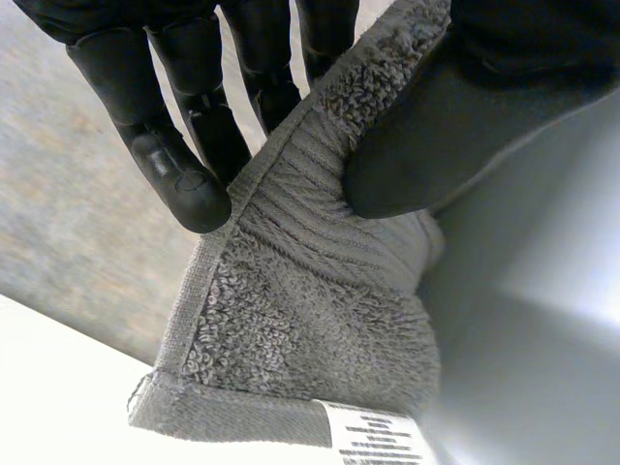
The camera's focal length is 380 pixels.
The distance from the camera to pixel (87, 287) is 67.6 cm.
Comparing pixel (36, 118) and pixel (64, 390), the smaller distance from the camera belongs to pixel (64, 390).
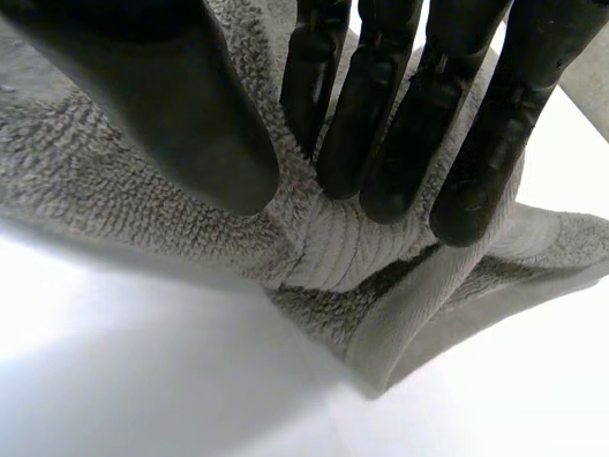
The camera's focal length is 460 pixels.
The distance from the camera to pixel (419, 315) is 17.3 cm.
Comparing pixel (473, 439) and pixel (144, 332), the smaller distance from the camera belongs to pixel (144, 332).
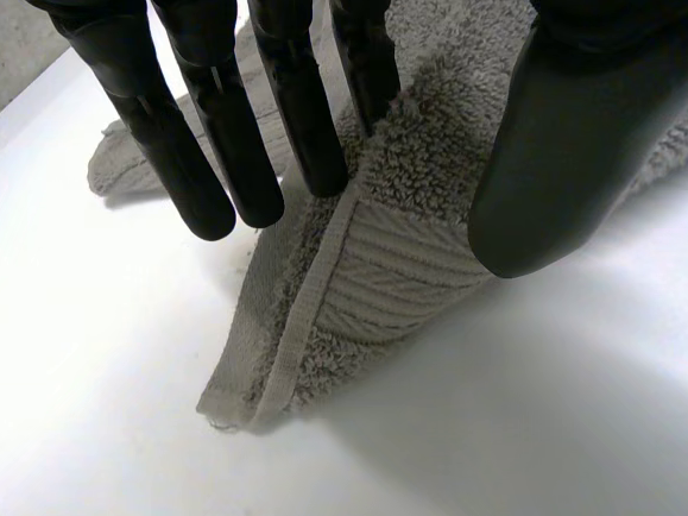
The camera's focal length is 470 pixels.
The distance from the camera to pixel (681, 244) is 16.1 cm.
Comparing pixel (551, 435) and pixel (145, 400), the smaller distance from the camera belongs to pixel (551, 435).
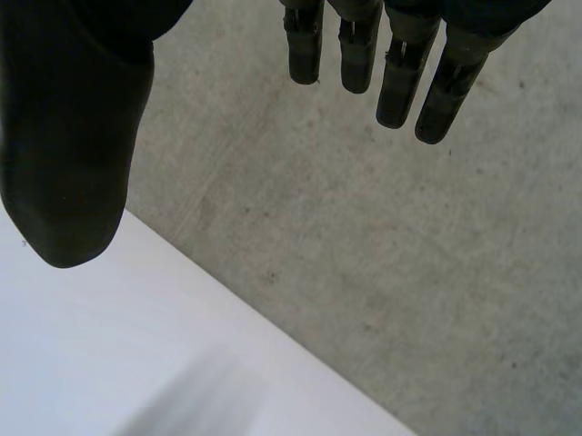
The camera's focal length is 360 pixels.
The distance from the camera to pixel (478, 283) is 61.2 cm.
